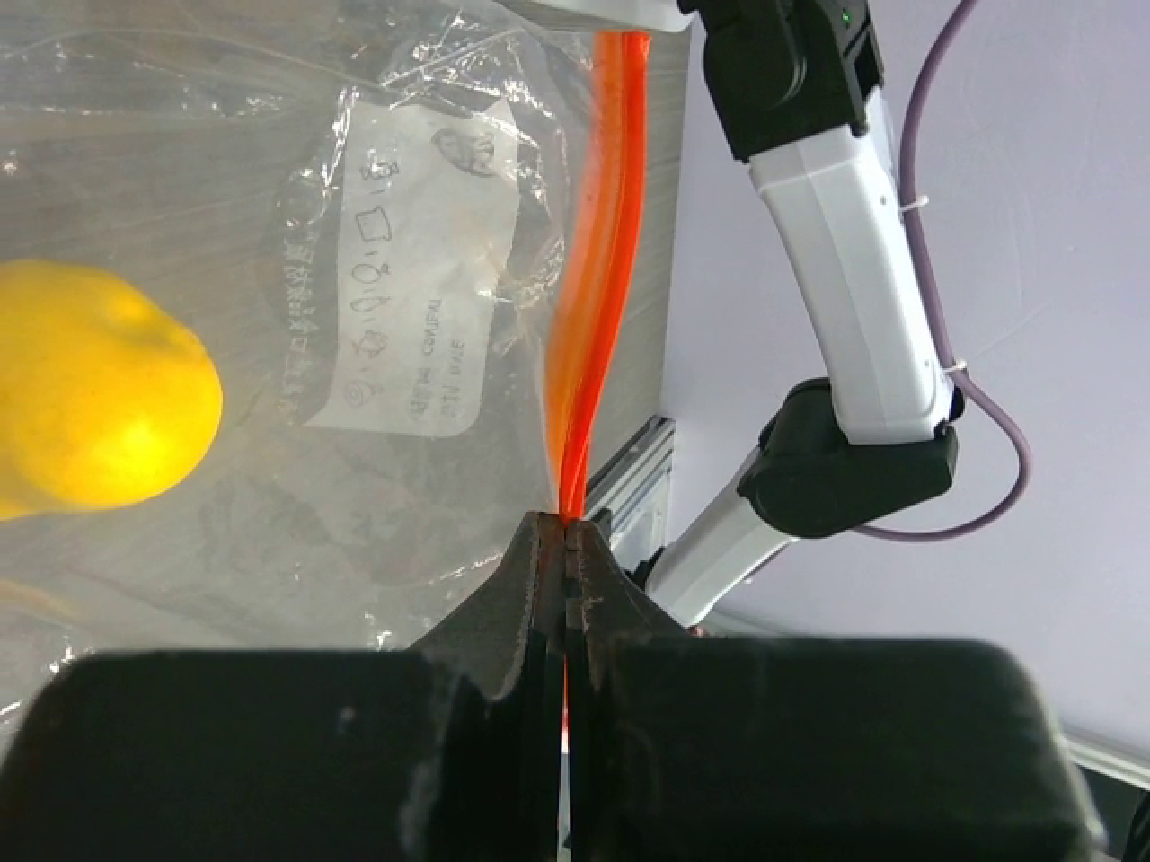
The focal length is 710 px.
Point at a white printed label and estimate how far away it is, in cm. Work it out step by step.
Pixel: (428, 211)
Edge pixels: (397, 433), (440, 114)
Size in pixels = sqrt((440 - 397)**2 + (433 - 114)**2) = 322 px
True size ~ 18.8 cm
Distance from the camera = focal length * true size / size in pixels = 710 * 18.8 / 322 = 41.5 cm
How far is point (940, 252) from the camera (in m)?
0.71
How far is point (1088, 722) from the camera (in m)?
0.85
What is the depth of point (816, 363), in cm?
82.7
